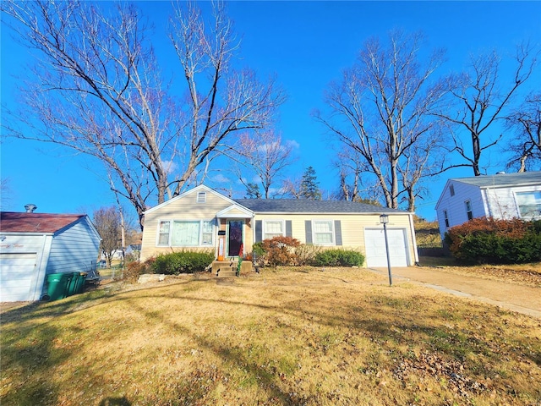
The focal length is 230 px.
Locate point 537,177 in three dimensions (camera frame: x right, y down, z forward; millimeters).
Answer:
(17461, -1688, 15266)

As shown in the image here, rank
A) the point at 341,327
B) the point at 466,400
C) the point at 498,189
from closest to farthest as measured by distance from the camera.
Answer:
the point at 466,400 < the point at 341,327 < the point at 498,189

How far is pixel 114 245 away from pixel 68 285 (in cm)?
2479

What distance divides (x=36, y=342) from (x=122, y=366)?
3283 mm

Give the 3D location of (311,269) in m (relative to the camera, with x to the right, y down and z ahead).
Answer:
(2.17, 3.52, 12.36)

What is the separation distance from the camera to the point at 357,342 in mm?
4180

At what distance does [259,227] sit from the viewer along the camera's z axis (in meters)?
14.3

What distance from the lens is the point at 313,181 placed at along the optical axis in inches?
1641

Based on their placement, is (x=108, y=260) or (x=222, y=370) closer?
(x=222, y=370)

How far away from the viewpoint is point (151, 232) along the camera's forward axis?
527 inches

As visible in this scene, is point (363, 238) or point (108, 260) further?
point (108, 260)

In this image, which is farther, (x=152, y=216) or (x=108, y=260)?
(x=108, y=260)

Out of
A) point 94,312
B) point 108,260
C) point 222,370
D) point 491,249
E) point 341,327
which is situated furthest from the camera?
point 108,260

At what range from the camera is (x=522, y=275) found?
948 centimetres

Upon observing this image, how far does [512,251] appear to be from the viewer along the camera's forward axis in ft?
36.2

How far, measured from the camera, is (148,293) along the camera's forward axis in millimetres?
8219

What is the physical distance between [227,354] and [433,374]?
3.14 m

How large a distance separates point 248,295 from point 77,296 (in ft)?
27.1

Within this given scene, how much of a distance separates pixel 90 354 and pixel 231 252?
9.07m

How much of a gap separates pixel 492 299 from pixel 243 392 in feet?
24.3

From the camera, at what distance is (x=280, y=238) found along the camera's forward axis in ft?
44.0

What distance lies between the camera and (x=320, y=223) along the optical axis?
1473cm

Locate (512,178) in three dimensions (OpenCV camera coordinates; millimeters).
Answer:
(16391, -1688, 15781)
